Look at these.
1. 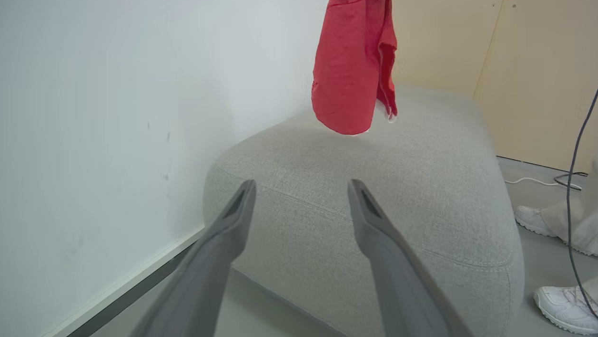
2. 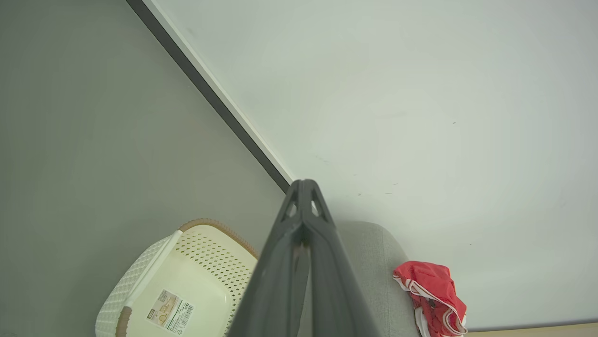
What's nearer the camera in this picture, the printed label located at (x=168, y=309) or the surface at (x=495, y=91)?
The printed label located at (x=168, y=309)
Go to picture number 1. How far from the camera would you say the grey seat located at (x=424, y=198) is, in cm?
33.5 centimeters
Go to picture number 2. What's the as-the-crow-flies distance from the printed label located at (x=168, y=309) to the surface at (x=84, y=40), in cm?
57.8 centimeters
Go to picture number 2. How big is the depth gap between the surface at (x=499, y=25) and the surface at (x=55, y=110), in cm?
8.1 centimeters
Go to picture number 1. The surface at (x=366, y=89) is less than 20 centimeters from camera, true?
No
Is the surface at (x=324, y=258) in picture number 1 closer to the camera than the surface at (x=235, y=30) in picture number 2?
Yes
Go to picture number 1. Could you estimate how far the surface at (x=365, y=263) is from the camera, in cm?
30.9 centimeters
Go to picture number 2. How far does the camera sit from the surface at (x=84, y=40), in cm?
46.5 centimeters
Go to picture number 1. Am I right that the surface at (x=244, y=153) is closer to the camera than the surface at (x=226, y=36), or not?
Yes
